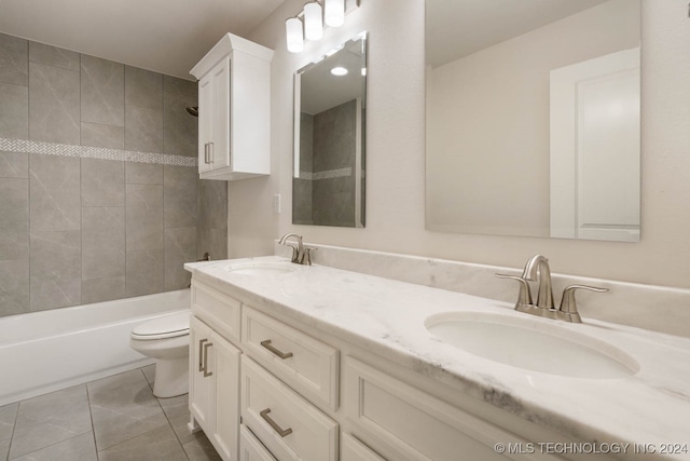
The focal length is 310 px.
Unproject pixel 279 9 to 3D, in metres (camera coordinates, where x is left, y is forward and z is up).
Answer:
(0.42, 2.01, 1.42)

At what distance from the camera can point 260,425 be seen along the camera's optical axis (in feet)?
3.35

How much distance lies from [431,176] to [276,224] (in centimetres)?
116

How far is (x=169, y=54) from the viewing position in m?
2.60

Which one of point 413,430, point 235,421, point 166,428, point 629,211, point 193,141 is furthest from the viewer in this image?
point 193,141

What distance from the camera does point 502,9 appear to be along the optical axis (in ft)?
3.34

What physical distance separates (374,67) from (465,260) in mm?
929

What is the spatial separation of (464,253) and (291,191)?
1137 mm

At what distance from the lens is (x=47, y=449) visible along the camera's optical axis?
1.55 meters

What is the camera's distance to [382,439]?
0.64 meters

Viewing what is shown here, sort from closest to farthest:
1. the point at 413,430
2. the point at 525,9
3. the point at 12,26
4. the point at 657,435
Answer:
1. the point at 657,435
2. the point at 413,430
3. the point at 525,9
4. the point at 12,26

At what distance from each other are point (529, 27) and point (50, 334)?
350cm

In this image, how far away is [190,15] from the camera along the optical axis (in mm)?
2076

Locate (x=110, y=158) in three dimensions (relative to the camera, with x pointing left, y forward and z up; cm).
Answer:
(207, 275, 64)

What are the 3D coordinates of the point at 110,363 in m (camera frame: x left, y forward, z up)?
(1.75, 2.32, -0.99)

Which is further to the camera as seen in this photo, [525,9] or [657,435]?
[525,9]

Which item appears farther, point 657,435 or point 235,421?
point 235,421

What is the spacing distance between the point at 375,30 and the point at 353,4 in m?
0.24

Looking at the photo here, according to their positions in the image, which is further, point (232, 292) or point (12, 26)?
point (12, 26)

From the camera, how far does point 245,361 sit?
1.10 meters

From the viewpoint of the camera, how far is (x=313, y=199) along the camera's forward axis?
1742mm

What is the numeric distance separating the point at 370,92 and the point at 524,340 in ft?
3.77

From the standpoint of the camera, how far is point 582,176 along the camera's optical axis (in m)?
0.85
